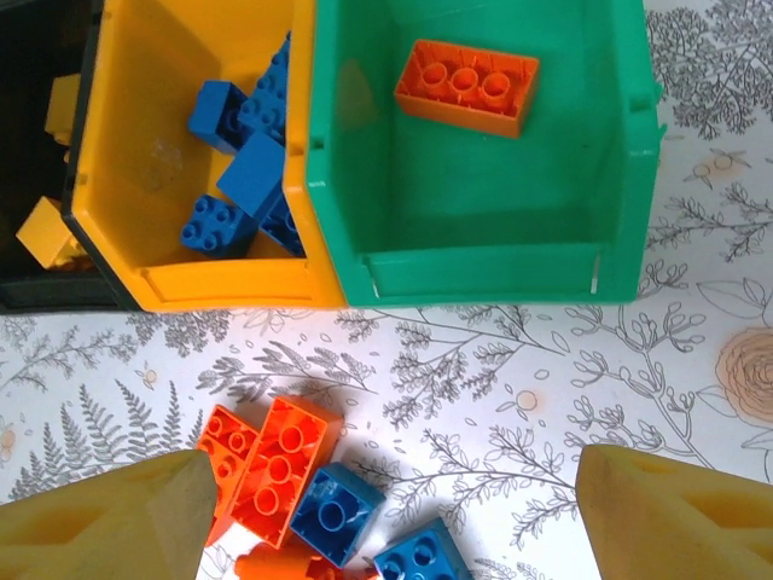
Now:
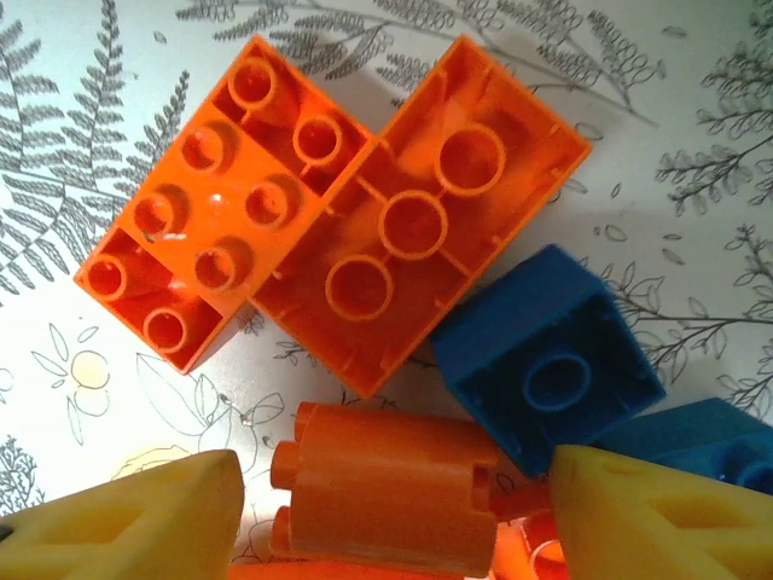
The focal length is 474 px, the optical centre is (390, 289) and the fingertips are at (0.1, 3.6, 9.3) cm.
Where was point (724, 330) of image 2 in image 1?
[432, 481]
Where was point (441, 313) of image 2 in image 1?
[294, 502]
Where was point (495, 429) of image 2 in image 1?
[315, 545]
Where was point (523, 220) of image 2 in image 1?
[310, 455]
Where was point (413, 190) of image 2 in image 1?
[277, 455]
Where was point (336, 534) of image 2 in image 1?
out of view
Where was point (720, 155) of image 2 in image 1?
[406, 400]
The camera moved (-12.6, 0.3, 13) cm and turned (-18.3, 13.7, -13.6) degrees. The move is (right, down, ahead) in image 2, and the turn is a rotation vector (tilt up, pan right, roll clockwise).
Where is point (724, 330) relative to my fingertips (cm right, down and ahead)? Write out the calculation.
In image 1: (432, 481)
Lens distortion: small
Without the rotation = (432, 481) rotated by (18.3, -13.7, 13.6) degrees = (293, 313)
Parallax in x = 293 - 724 = -431 px
Pixels from centre = 293 - 390 = -97 px
Depth = (focal length * move right - pixels from centre * move ahead) / parallax = (474 * (-12.6) - (-97) * 13) / (-431) = (-5972.4 - (-1261)) / (-431) = -4711.4 / (-431) = 10.9 cm
Right of the camera = (x - centre x) * depth / focal length = (724 - 390) * 10.9 / 474 = 7.7 cm
Down from the camera = (y - centre y) * depth / focal length = (330 - 289) * 10.9 / 474 = 0.9 cm
From the fingertips = (right, down, depth) - fingertips = (7.7, 0.9, 10.9) - (0.1, 3.6, 9.3) = (7.6, -2.7, 1.6) cm
Between the fingers? no
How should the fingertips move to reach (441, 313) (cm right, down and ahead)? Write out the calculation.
In image 1: (294, 502)
Lens distortion: small
Without the rotation = (294, 502) rotated by (18.3, -13.7, 13.6) degrees = (149, 308)
Parallax in x = 149 - 441 = -292 px
Pixels from centre = 149 - 390 = -241 px
Depth = (focal length * move right - pixels from centre * move ahead) / parallax = (474 * (-12.6) - (-241) * 13) / (-292) = (-5972.4 - (-3133)) / (-292) = -2839.4 / (-292) = 9.7 cm
Right of the camera = (x - centre x) * depth / focal length = (441 - 390) * 9.7 / 474 = 1.0 cm
Down from the camera = (y - centre y) * depth / focal length = (313 - 289) * 9.7 / 474 = 0.5 cm
From the fingertips = (right, down, depth) - fingertips = (1.0, 0.5, 9.7) - (0.1, 3.6, 9.3) = (0.9, -3.1, 0.4) cm
Between the fingers? no
